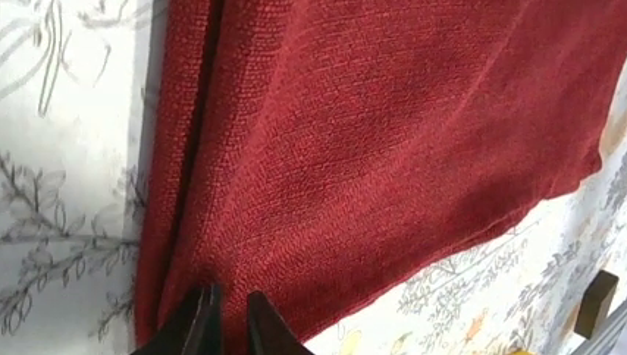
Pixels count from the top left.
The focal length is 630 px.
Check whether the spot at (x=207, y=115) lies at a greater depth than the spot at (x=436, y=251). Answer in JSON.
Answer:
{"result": false}
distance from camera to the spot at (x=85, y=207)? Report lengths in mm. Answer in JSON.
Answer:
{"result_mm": 112}
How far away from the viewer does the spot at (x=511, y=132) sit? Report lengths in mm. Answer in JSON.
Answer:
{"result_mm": 254}
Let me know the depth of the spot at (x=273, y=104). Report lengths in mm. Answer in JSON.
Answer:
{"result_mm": 137}
